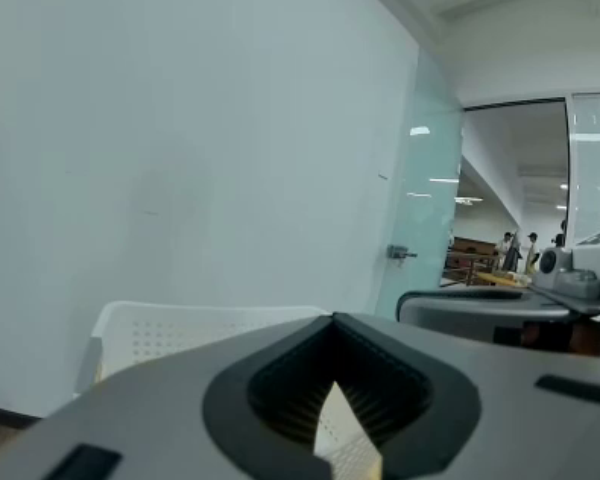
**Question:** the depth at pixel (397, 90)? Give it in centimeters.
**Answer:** 112cm

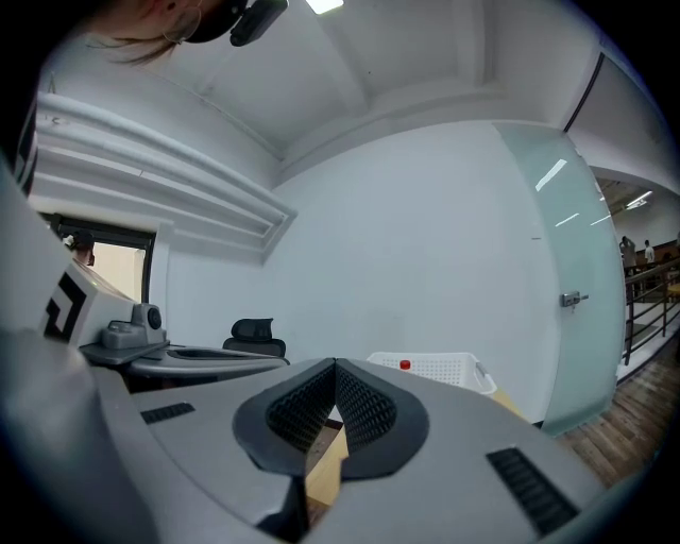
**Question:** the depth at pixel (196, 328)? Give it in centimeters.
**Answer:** 99cm

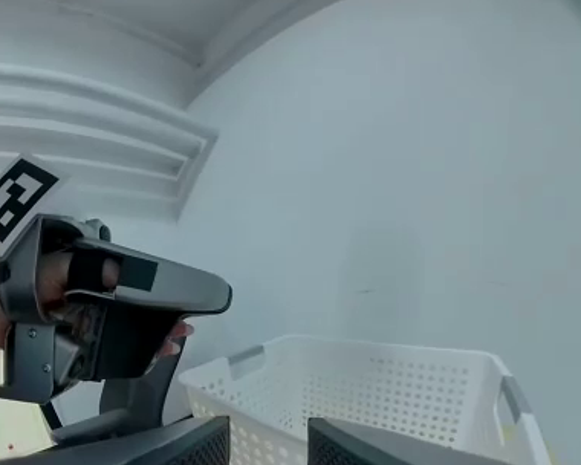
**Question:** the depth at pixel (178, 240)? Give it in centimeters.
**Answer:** 158cm

